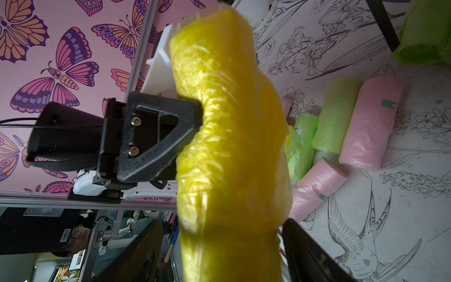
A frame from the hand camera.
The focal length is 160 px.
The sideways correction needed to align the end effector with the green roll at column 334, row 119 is 0.208m right.
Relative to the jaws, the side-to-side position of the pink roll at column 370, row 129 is 0.230m right.
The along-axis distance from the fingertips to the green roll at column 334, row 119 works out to 0.217m.
